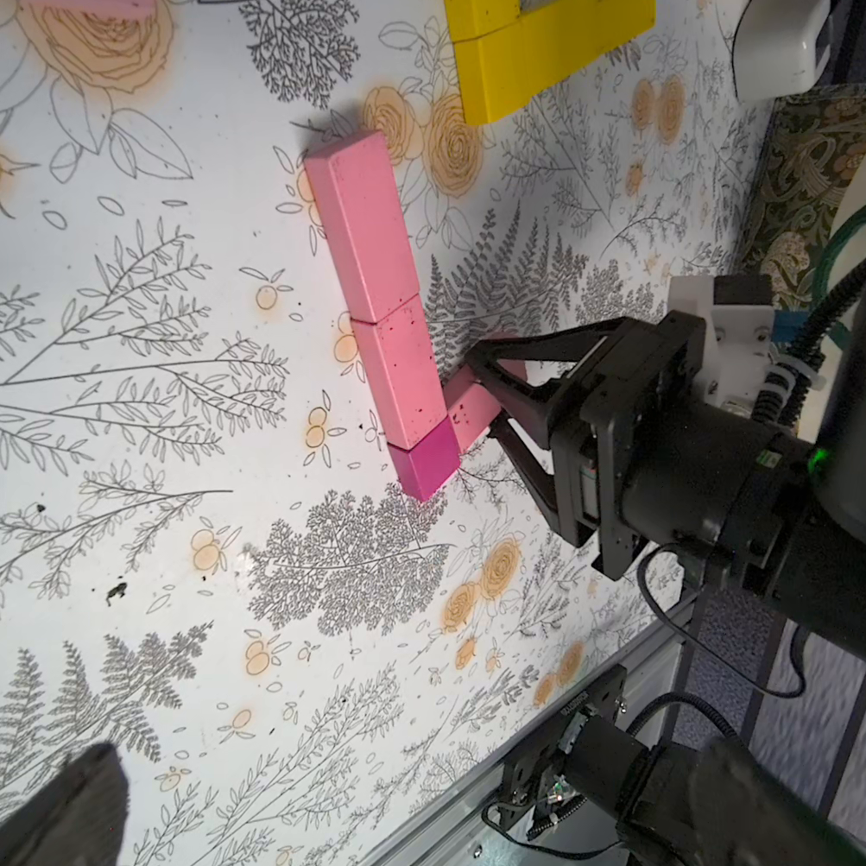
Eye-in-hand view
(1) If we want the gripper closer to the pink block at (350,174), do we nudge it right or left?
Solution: Left
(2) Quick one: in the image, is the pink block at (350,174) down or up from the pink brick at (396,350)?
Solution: Up
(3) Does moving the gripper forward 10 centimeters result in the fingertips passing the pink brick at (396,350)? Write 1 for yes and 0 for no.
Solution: 0
